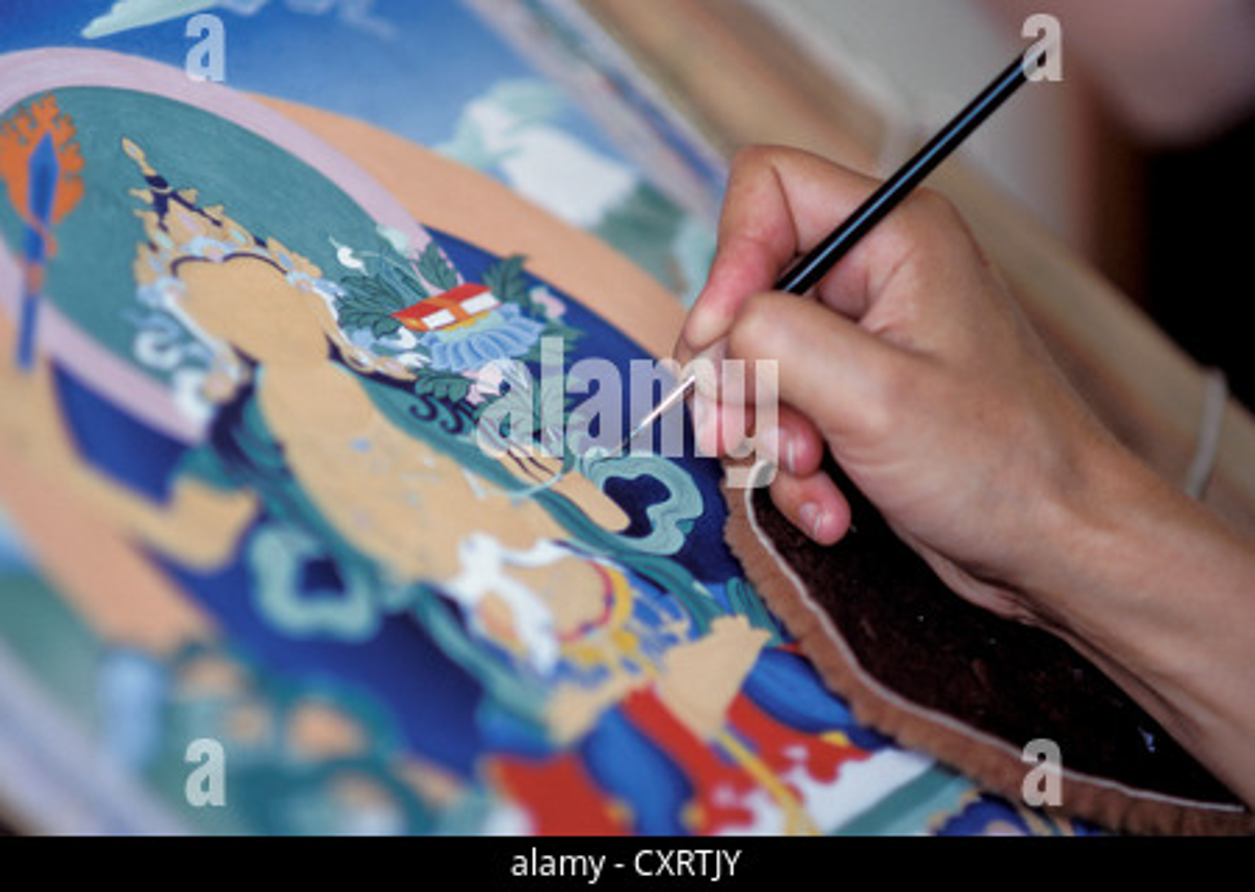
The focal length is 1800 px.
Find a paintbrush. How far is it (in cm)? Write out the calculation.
Position in the image: (877, 204)
Opposite edges: (620, 450), (1044, 54)
Span in the image = sqrt((1044 - 620)^2 + (450 - 54)^2) = 580 px
True span ≈ 14.0 cm
Depth = focal length * true span / span in the image = 1800 * 14.0 / 580 = 43.4 cm
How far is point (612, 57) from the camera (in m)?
0.52
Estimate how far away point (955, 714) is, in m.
0.40
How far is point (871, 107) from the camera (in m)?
0.55
